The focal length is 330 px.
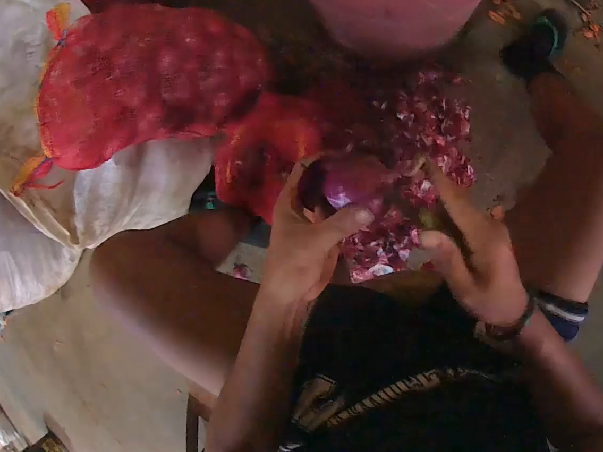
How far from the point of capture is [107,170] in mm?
533

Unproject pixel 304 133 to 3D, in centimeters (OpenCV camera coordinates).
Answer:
(0.2, -15.2, 52.6)

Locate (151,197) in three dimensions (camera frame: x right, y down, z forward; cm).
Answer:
(-34.1, -6.6, 68.5)

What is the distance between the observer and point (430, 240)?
0.24 metres

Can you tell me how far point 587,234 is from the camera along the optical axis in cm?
34.9

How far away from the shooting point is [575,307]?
29.6 centimetres

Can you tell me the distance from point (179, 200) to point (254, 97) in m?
0.33

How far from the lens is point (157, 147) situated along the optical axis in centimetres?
63.2

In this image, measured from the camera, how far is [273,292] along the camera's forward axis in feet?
0.97

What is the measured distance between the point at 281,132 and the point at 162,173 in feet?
1.08

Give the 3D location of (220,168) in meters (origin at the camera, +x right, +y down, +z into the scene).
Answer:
(-0.167, -0.117, 0.649)

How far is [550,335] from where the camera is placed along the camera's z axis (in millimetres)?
238

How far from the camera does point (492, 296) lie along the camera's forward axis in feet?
0.74

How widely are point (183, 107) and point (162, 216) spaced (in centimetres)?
34.6

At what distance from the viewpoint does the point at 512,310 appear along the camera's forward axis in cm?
22.4
